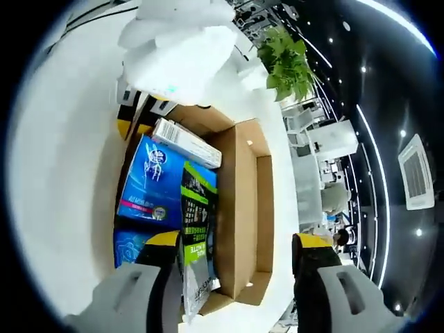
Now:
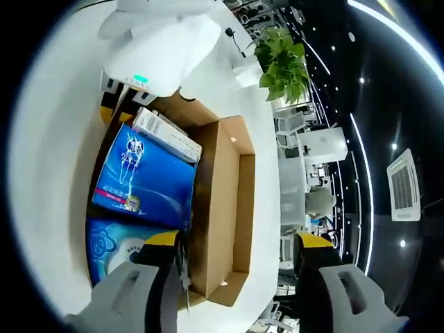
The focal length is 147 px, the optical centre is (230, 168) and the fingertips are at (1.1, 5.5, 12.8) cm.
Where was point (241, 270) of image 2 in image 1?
[264, 270]
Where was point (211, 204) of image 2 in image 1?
[235, 208]
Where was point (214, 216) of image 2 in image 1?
[238, 219]
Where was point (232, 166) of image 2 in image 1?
[250, 169]
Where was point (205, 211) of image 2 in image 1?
[229, 215]
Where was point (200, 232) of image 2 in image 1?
[224, 235]
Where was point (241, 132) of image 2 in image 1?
[257, 135]
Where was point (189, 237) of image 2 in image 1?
[217, 241]
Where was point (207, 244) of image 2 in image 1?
[234, 247]
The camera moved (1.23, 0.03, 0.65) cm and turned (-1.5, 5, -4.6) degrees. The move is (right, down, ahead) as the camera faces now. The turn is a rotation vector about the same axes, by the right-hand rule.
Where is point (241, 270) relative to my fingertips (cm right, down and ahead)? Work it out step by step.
Same point in image 1: (264, 270)
Lens distortion: too large to triangulate
Depth by eye ~ 27.5 cm
Right of the camera ~ 2.3 cm
Down from the camera ~ 23.3 cm
From the fingertips = (right, down, depth) - fingertips = (2.3, 23.3, 27.5) - (1.1, 5.5, 12.8) = (1.2, 17.8, 14.7) cm
Between the fingers? no
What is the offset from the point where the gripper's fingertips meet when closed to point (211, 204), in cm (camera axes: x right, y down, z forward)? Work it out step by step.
Same point in image 1: (235, 208)
Lens distortion: small
Without the rotation = (235, 208) rotated by (1.5, -5, 4.6) degrees = (219, 204)
Parallax in x = 219 - 211 = 8 px, too small to triangulate
Depth by eye ~ 19.8 cm
Right of the camera = (x - centre x) * depth / focal length = (211 - 230) * 19.8 / 147 = -2.6 cm
Down from the camera = (y - centre y) * depth / focal length = (204 - 168) * 19.8 / 147 = 4.8 cm
From the fingertips = (right, down, depth) - fingertips = (-2.6, 4.8, 19.8) - (1.1, 5.5, 12.8) = (-3.7, -0.7, 7.0) cm
Between the fingers? no
